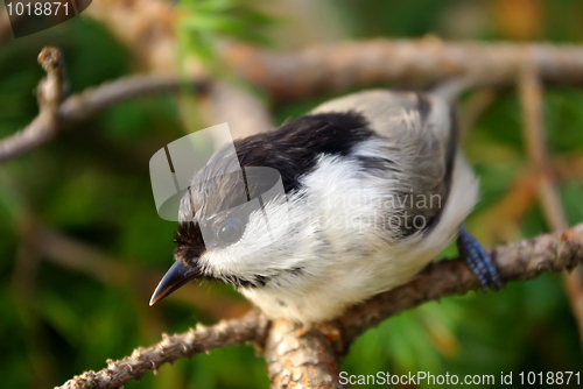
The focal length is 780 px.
**Question:** Let me know the depth of the small perched bird @ (332, 209). (Unit: centimeters) Just the number.
**Answer:** 17.5

